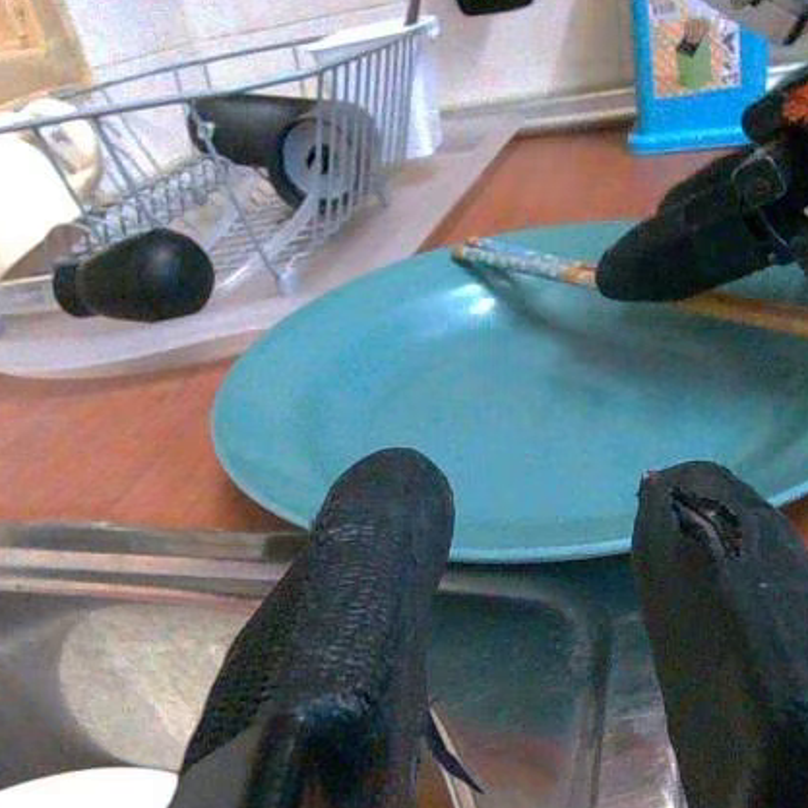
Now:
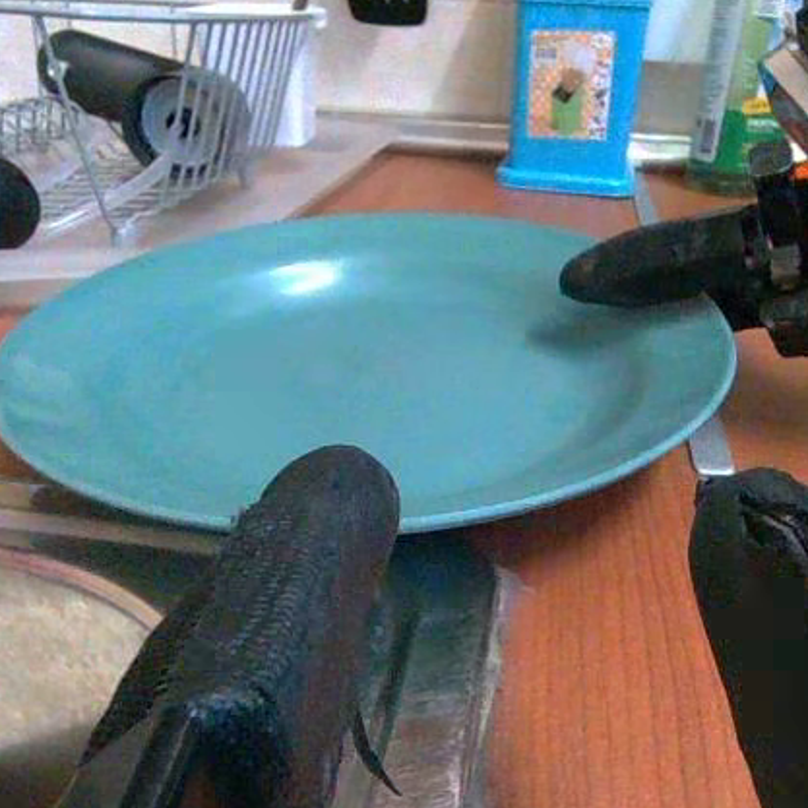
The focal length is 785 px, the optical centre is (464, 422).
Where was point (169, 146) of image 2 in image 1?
[313, 185]
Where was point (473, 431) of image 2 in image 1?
[641, 433]
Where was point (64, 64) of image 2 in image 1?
[211, 125]
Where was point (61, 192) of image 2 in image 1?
[226, 245]
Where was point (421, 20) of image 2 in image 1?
[530, 0]
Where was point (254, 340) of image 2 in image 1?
[419, 366]
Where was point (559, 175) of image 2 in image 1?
[694, 131]
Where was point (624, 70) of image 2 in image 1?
hidden
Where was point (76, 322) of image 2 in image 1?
[262, 379]
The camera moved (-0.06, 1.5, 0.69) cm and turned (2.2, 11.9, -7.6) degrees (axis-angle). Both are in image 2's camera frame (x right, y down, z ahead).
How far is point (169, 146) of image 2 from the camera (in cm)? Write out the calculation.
Match in image 1: (313, 185)
Lens distortion: small
With the camera's turn undone = (313, 185) rotated by (-2.2, -11.9, 7.6) degrees = (171, 175)
Disparity in y = 175 - 146 = 29 px
Pixels from centre = 175 - 422 = -247 px
Depth = (focal length * move down - pixels from centre * move ahead) / disparity = (785 * 1.5 - (-247) * 0.69) / 29 = (1177.5 - (-170.43)) / 29 = 1347.93 / 29 = 46.5 cm
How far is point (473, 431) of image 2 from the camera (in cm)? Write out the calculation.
Match in image 1: (641, 433)
Lens distortion: small
With the camera's turn undone = (641, 433) rotated by (-2.2, -11.9, 7.6) degrees = (471, 475)
Disparity in y = 475 - 431 = 44 px
Pixels from centre = 475 - 422 = 53 px
Depth = (focal length * move down - pixels from centre * move ahead) / disparity = (785 * 1.5 - 53 * 0.69) / 44 = (1177.5 - 36.57) / 44 = 1140.93 / 44 = 25.9 cm
